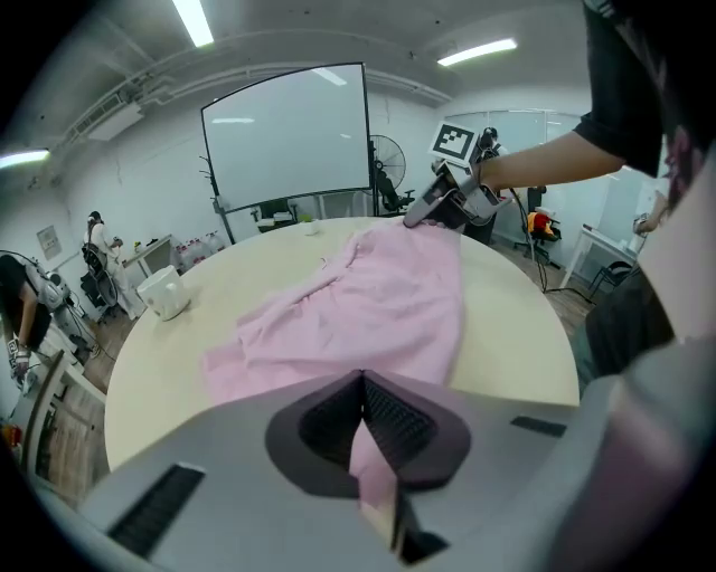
The distance between the lens and the spot at pixel x=266, y=307 is 21.3 centimeters.
Measured from the camera, the closer of the spot at pixel x=412, y=190 and the spot at pixel x=233, y=303 is the spot at pixel x=233, y=303.
The z-distance from the camera to the spot at pixel x=257, y=198 is 107.8 centimeters.
Measured from the camera, the farther of the spot at pixel x=272, y=208 and the spot at pixel x=219, y=383 is the spot at pixel x=272, y=208.
From the viewpoint of this photo, the spot at pixel x=498, y=265 is 32.3 centimeters away.
The straight-line distance between the spot at pixel x=233, y=303 and the spot at pixel x=219, y=383 is 17.1 centimeters.
Going straight from the spot at pixel x=498, y=265 to the spot at pixel x=272, y=208 covers 275.8 centimeters.
